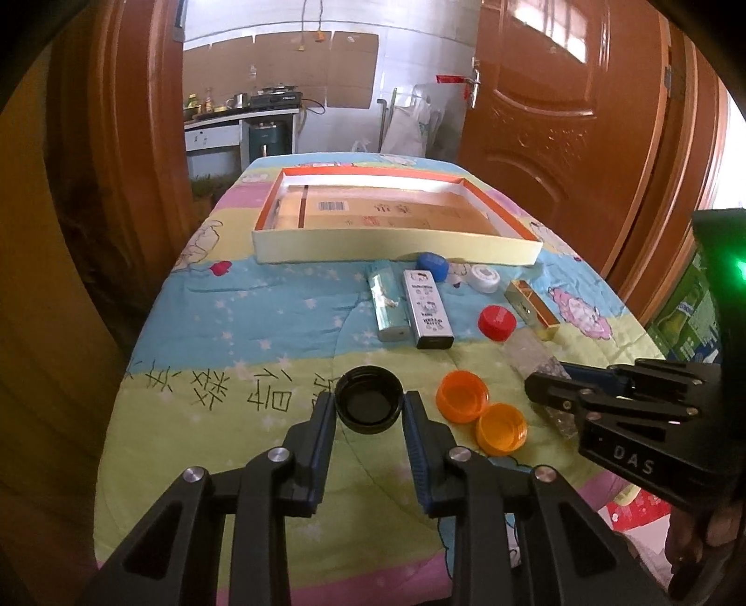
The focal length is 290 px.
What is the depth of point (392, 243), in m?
0.25
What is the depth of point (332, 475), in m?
0.12
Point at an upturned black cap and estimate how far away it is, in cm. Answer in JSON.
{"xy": [369, 400], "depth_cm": 12.5}
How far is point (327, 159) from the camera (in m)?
0.58
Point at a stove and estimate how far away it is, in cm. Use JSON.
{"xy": [275, 98], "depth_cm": 116.0}
